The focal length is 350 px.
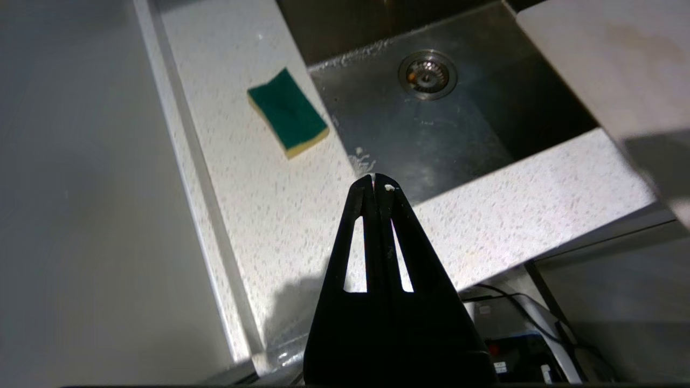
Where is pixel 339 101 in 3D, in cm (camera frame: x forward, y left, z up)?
(70.4, 1.2, 19.5)

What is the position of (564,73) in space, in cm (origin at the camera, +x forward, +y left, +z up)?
(43.8, -27.4, 15.8)

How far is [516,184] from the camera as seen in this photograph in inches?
15.44

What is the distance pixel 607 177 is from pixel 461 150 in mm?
283

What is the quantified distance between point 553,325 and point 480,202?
941mm

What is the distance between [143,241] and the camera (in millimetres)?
348

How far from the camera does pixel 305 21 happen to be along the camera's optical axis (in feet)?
2.03

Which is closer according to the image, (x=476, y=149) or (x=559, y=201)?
(x=559, y=201)

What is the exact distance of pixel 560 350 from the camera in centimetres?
105.0

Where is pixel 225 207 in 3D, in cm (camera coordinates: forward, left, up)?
(40.2, 13.7, -1.0)

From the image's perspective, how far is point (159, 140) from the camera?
39.7 cm

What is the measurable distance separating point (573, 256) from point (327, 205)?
795 millimetres

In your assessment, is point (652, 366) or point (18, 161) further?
point (652, 366)

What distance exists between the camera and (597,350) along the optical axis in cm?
98.2

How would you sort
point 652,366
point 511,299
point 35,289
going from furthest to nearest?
point 511,299, point 652,366, point 35,289

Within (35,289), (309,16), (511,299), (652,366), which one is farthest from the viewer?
(511,299)

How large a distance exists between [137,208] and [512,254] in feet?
1.29

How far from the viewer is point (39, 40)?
451mm

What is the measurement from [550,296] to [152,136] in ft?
3.82

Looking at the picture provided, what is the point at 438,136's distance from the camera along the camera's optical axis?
0.67 meters

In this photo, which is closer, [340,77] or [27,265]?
[27,265]

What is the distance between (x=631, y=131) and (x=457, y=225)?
9.88 inches

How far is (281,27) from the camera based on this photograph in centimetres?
47.9
